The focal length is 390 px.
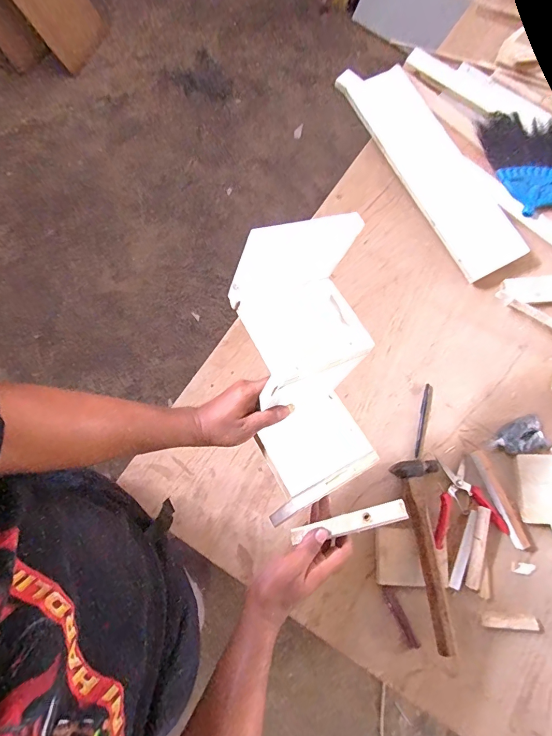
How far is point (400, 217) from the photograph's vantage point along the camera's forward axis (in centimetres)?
84.5

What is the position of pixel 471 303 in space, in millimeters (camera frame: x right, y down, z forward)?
(415, -138, 817)

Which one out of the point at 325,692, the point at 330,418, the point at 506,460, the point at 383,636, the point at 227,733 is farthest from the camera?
the point at 325,692

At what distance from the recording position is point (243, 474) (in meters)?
0.71

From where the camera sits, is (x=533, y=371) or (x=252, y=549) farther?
(x=533, y=371)

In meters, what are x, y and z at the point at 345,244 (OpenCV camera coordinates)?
(0.083, -0.147, 0.457)

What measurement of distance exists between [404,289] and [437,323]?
0.10 m

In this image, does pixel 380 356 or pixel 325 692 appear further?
pixel 325 692

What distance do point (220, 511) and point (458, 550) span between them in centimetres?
42.7

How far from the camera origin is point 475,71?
0.92m

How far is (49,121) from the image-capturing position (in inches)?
59.21

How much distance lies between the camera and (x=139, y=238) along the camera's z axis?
4.998ft

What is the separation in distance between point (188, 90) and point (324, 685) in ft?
7.57

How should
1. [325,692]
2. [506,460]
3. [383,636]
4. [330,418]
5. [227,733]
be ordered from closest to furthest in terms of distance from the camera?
[227,733] → [330,418] → [383,636] → [506,460] → [325,692]

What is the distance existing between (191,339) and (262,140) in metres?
0.93

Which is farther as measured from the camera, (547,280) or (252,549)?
(547,280)

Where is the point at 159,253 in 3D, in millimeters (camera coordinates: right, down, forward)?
(-460, -452, 1521)

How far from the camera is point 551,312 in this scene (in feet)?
2.63

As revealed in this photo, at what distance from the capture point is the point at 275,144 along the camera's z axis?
1.66m

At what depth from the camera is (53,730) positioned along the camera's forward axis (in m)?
0.24

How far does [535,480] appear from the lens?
71.8 cm

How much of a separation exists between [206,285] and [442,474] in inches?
44.38

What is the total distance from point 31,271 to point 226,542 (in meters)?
1.32
